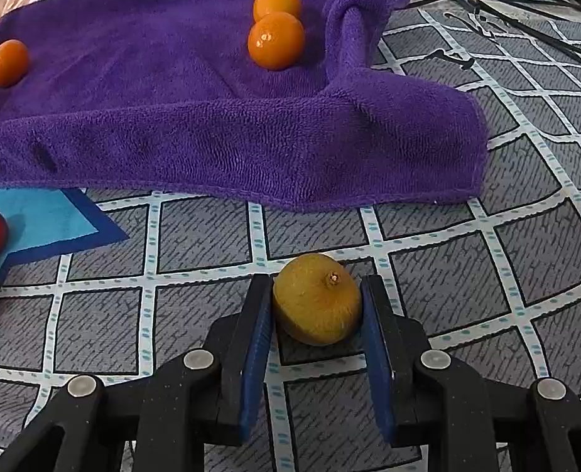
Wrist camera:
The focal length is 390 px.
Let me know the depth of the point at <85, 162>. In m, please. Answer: approximately 0.153 m
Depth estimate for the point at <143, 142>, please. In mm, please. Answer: approximately 143 mm
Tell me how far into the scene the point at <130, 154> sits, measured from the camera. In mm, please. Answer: approximately 147 mm
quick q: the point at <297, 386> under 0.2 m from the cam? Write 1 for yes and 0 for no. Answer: 1
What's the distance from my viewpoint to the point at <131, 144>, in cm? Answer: approximately 14.4 cm
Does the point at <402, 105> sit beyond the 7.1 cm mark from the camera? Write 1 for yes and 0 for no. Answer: 1
